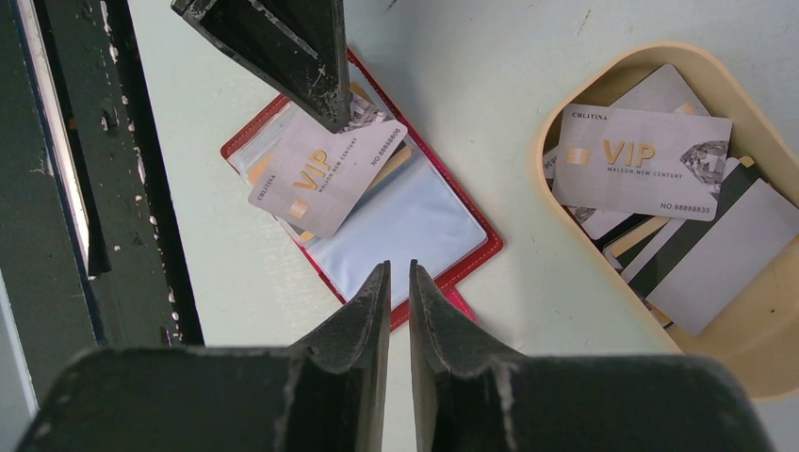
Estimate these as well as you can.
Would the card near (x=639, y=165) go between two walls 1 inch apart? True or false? false
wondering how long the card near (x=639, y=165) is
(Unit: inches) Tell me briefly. Around 3.3 inches, longest side.
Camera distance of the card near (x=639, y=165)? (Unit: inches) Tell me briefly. I'd estimate 8.4 inches.
